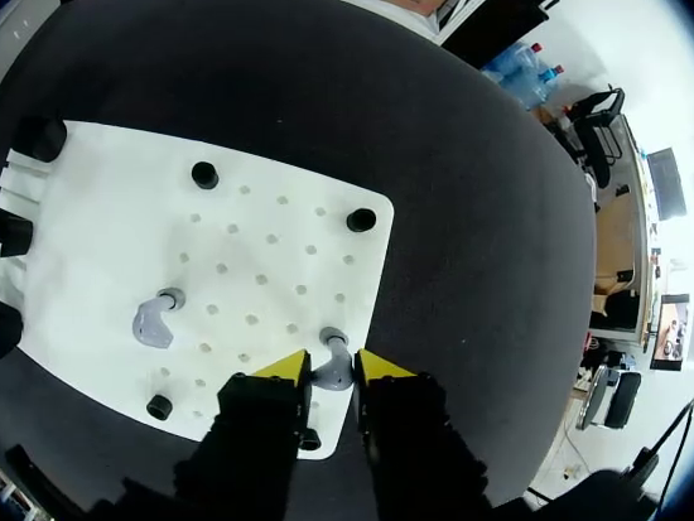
Weighing the point at (x=500, y=297) against the grey earbud at (x=329, y=345) for camera distance, the nearer is the grey earbud at (x=329, y=345).
The distance between the lens and the point at (x=263, y=66) is 13.0 cm.
As far as I can tell, the point at (x=526, y=241) is 19.6 cm from the camera.
A straight line from the point at (x=255, y=48) to the point at (x=408, y=140) would be 12.3 cm long.
Between the point at (x=255, y=48) and the point at (x=523, y=101), the object deeper in the scene is the point at (x=523, y=101).
The grey earbud at (x=329, y=345) lies at a distance from the point at (x=526, y=241) of about 19.3 cm.
Looking through the camera, the point at (x=135, y=128) is about 10.5 cm away.
In camera coordinates, the point at (x=408, y=140) has a depth of 15.9 cm.
